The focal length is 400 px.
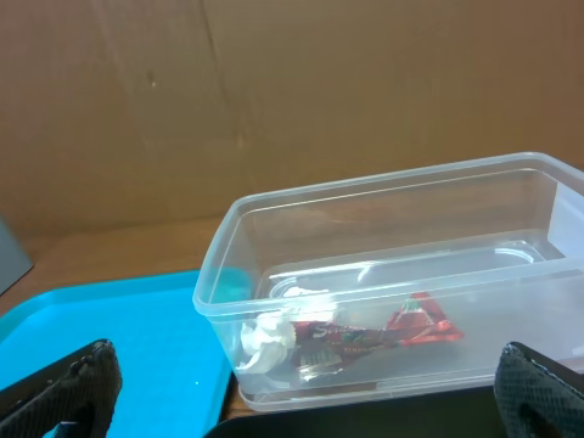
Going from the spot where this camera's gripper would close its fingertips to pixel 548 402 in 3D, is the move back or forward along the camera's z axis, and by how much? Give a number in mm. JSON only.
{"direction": "back", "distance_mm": 21}

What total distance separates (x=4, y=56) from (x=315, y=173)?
491 mm

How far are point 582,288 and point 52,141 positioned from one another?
0.719 m

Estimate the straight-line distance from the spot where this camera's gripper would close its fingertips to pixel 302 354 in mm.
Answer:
197

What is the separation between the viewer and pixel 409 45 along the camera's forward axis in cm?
52.4

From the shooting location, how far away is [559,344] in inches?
10.67

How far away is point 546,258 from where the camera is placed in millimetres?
384

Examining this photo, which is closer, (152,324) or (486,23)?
(152,324)

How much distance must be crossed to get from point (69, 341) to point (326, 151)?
0.414 metres

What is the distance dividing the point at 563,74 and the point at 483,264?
12.64 inches

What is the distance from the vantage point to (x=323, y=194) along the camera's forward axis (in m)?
0.415

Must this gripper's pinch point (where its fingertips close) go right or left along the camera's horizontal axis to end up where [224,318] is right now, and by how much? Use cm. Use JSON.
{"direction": "left", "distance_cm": 4.8}

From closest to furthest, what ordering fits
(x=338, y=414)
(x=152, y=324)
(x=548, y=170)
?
(x=338, y=414) → (x=548, y=170) → (x=152, y=324)

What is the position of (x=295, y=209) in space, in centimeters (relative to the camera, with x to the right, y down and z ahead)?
(0.4, -1.0, 42.2)

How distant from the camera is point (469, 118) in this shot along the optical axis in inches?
22.04

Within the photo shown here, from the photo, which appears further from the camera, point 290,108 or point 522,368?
point 290,108

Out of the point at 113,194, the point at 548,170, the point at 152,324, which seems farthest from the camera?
the point at 113,194

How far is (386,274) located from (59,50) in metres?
0.554

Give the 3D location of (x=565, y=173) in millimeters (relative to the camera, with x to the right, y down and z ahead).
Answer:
(245, -41, 342)

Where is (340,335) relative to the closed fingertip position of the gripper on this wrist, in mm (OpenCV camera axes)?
(30, 45, 174)

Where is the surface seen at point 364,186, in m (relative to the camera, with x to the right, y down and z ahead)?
(0.076, -0.034, 0.410)

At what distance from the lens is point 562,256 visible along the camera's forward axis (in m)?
0.358

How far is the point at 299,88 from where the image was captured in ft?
1.853

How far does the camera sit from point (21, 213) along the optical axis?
721 mm

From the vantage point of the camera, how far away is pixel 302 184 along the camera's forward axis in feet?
2.083

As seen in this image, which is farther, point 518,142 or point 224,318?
point 518,142

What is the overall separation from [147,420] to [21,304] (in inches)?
11.25
